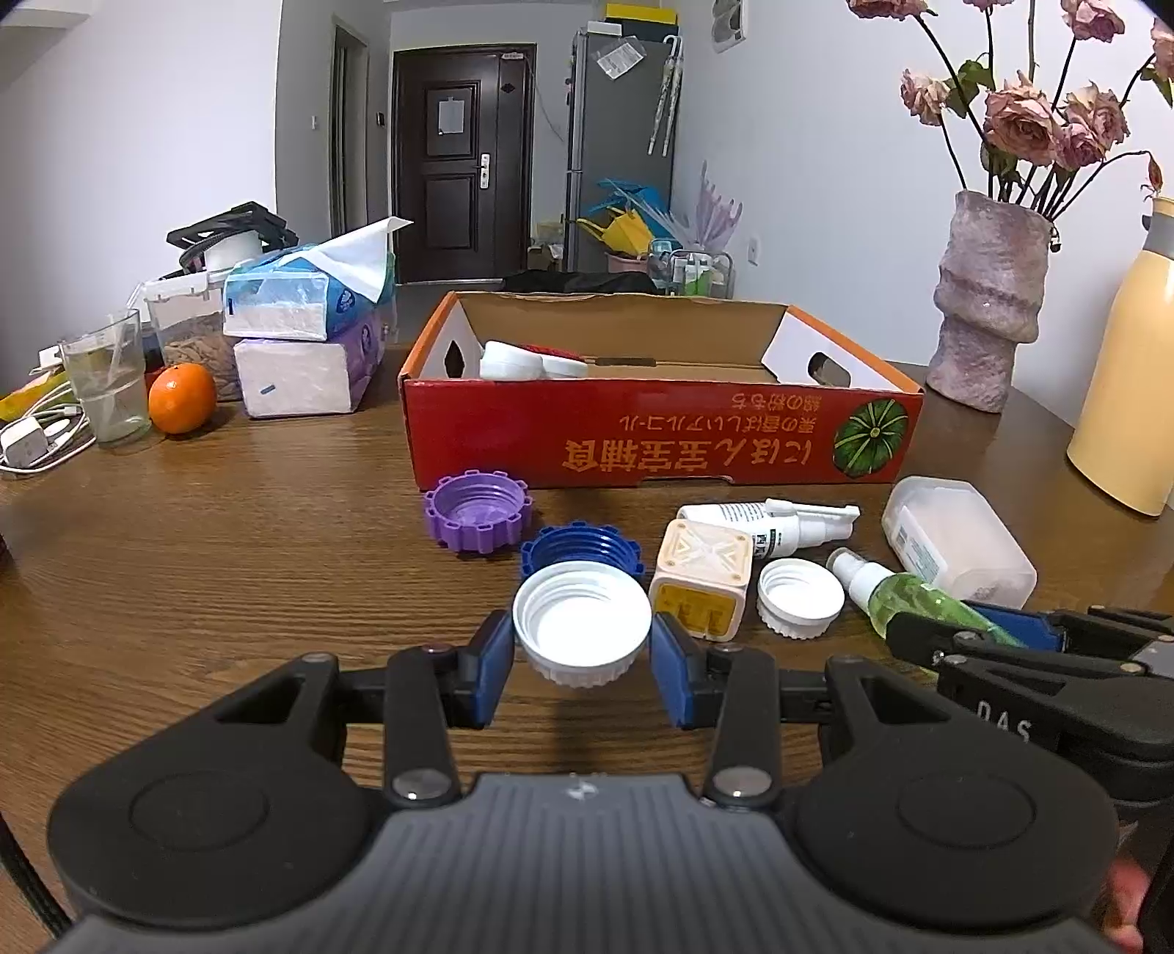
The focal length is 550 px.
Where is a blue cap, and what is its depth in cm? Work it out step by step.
Pixel: (577, 541)
Edges: (521, 550), (640, 550)
Apparent span = 640 - 521 = 119 px
True span ≈ 5.4 cm
Depth = focal length × true span / apparent span = 550 × 5.4 / 119 = 25.0 cm
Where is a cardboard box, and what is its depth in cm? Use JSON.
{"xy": [695, 385], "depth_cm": 29.4}
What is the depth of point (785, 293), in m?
1.553
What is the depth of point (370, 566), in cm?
26.0
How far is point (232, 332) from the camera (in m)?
0.366
